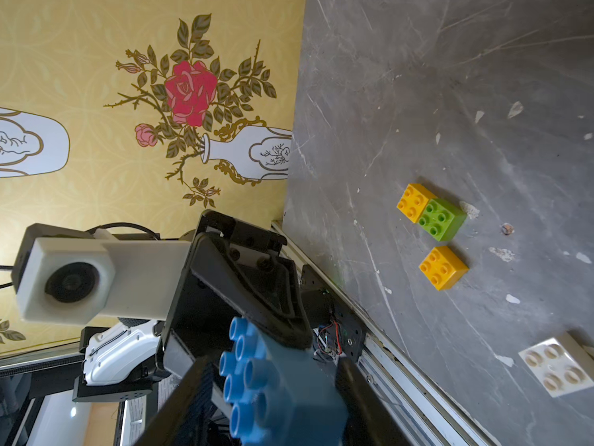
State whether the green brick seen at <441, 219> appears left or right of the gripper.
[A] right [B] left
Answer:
A
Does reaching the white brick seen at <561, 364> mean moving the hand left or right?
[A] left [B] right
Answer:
B
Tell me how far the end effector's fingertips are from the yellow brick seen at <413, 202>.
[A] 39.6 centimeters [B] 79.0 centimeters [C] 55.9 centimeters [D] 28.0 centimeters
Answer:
D
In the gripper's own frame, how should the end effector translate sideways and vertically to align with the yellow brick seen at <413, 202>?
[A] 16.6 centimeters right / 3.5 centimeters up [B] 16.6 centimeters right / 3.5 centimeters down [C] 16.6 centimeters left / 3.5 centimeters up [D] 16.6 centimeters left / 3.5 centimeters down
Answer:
B
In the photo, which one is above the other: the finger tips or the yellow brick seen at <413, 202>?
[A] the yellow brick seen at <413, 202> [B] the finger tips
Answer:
A
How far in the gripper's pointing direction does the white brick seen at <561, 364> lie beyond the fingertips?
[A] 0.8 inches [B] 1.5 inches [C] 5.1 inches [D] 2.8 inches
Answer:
D
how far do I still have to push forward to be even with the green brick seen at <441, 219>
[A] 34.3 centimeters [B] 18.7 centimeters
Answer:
B
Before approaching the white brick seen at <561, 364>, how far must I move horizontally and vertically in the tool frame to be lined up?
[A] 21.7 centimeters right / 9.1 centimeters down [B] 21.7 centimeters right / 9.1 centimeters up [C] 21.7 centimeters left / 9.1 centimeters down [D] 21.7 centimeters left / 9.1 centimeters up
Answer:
A
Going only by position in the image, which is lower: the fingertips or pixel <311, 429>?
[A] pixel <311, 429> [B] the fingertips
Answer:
A
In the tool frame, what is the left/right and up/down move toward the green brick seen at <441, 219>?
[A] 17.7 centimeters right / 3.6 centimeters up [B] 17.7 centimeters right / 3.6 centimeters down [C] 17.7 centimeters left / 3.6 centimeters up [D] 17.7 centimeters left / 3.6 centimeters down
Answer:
B
